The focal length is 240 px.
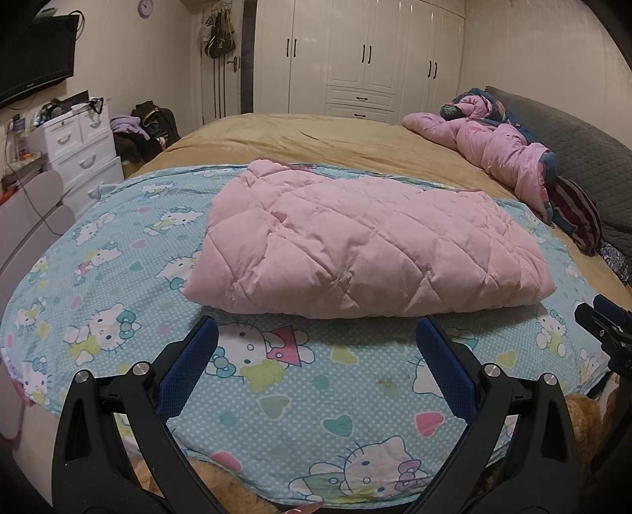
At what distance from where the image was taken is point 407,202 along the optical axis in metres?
0.340

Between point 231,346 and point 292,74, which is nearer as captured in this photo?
point 231,346

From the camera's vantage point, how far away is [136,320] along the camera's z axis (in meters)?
0.243

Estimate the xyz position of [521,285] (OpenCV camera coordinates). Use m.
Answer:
(0.297, 0.048, 0.255)

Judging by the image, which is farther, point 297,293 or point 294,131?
point 294,131

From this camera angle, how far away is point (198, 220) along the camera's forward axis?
435 millimetres

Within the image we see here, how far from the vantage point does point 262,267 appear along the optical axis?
241 millimetres

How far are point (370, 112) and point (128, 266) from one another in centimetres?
278.6

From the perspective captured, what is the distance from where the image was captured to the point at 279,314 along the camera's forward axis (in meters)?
0.287

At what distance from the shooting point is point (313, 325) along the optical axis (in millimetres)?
279

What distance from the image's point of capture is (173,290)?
0.293 m

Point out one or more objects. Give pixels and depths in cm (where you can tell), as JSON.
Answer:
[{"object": "pink quilted garment", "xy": [363, 245], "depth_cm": 25.4}, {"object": "blue cartoon-cat sheet", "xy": [119, 285], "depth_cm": 28.2}, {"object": "tan bed", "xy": [316, 135]}, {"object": "crumpled pink duvet", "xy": [494, 146], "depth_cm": 83.9}]

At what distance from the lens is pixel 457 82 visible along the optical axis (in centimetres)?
204.0

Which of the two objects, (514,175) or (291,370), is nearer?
(291,370)

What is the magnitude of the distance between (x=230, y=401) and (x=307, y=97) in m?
2.765

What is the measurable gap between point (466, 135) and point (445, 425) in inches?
56.15

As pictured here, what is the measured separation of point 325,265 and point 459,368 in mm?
180

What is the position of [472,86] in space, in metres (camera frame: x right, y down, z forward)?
(1.784, -1.881, 1.848)
